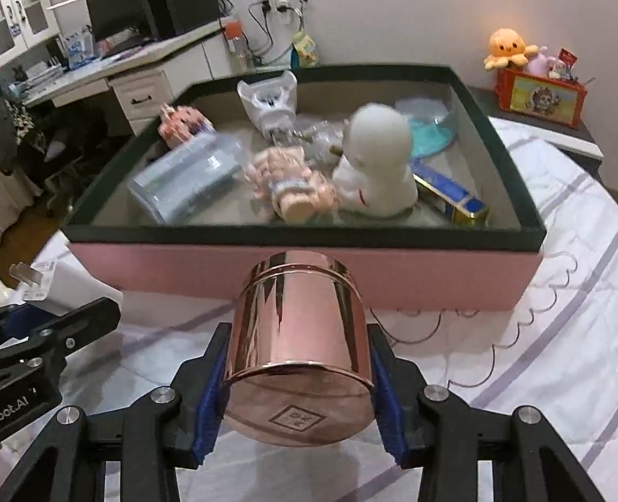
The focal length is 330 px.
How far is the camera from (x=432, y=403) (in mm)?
71

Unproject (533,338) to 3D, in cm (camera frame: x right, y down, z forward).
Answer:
(11.9, 4.6, 14.2)

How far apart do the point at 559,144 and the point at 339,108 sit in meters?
0.91

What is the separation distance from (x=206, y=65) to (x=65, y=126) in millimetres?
969

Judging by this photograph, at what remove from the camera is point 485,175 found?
0.20 m

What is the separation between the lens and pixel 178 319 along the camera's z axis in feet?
0.60

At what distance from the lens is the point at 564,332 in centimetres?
13.8

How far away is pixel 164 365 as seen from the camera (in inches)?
6.41

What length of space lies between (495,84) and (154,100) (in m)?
1.29

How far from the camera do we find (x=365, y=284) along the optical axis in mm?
157

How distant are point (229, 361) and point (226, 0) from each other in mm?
1569

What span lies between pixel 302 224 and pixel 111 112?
2335 mm

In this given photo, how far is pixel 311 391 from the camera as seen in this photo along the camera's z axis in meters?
0.08

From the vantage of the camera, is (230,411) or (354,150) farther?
(354,150)

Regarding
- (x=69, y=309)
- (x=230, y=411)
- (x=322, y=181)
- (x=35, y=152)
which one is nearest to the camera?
(x=230, y=411)

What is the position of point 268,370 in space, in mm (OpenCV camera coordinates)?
(-10, 29, 77)

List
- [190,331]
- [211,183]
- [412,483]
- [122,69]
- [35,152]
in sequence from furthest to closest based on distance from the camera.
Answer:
1. [35,152]
2. [122,69]
3. [211,183]
4. [190,331]
5. [412,483]

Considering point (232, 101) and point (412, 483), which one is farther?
point (232, 101)

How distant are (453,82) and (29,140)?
1.84 metres

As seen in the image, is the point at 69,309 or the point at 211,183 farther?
the point at 211,183

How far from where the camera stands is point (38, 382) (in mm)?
79

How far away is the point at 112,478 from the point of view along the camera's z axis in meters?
0.12

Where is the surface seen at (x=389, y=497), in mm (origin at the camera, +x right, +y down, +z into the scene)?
(35, 103, 108)
